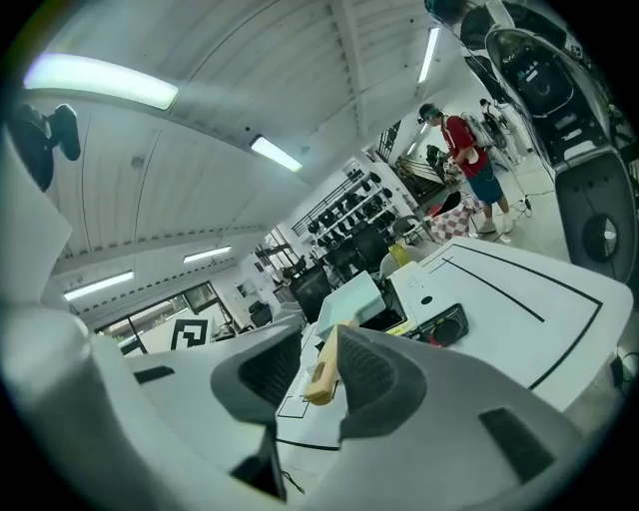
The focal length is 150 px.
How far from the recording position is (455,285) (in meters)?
0.298

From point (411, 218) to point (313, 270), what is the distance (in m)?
2.254

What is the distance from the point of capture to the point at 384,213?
2786 mm

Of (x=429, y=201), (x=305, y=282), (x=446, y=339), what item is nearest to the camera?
(x=446, y=339)

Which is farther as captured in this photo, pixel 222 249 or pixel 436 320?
pixel 222 249

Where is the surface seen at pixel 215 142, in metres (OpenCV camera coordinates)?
(-1.092, -1.169, 1.188)

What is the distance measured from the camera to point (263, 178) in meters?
2.488

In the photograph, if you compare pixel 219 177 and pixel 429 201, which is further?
pixel 429 201

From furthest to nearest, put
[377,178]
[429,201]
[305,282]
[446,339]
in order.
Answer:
[429,201]
[377,178]
[305,282]
[446,339]

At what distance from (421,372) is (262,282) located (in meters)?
4.587

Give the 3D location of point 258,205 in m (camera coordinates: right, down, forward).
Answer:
(-1.353, -1.069, 3.143)

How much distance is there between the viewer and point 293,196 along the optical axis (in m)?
3.713

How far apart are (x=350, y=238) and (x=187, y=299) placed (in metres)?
4.032

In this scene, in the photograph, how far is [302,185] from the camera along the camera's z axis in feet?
11.491

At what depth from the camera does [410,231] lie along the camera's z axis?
8.023ft

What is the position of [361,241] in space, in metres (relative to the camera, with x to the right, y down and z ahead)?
(0.686, -0.193, 2.355)

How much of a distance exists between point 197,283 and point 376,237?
4362mm

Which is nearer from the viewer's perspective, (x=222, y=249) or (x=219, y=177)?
(x=219, y=177)

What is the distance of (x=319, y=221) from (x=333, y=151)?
1.683 meters

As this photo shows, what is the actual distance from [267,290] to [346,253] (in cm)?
290.2

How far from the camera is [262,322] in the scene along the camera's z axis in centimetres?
258.4

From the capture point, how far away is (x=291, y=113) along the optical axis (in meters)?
1.618

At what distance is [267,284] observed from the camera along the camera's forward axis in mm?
4225
